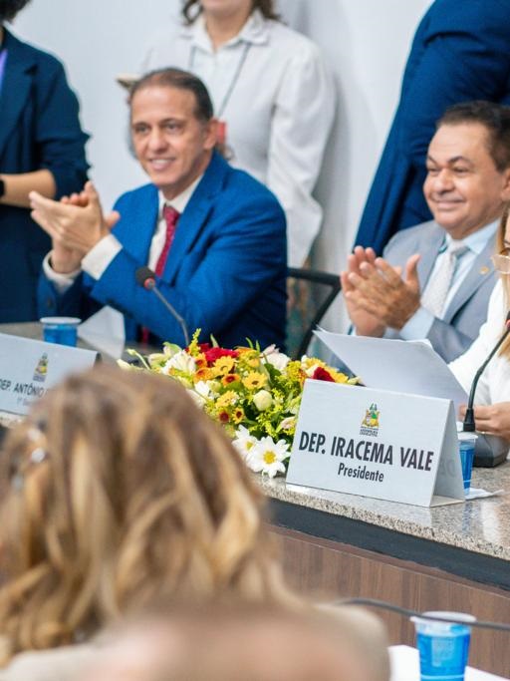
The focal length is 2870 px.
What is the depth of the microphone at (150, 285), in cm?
658.6
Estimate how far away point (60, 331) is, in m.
6.691
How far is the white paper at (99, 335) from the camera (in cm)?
735.5
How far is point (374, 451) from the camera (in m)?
4.582
